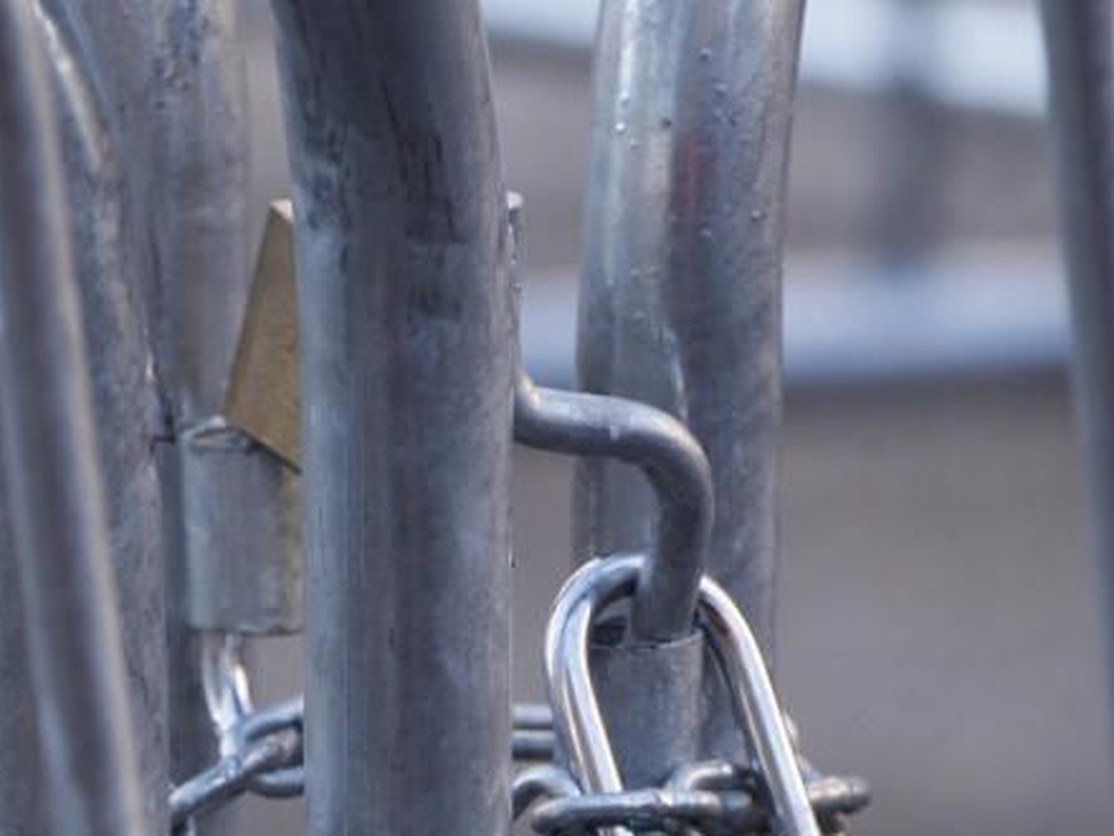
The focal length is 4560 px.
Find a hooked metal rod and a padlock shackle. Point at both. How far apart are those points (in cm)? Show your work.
Hooked metal rod: pixel (659, 472), depth ≈ 86.0 cm
Padlock shackle: pixel (735, 675), depth ≈ 89.2 cm
Difference across the image ≈ 4.1 cm
Depth difference = 89.2 − 86.0 = 3.2 cm
Distance = √(difference across the image² + depth difference²) = √(4.1² + 3.2²) = 5.2 cm
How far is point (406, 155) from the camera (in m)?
0.808
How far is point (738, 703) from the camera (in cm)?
89.2
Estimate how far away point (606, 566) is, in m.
0.884
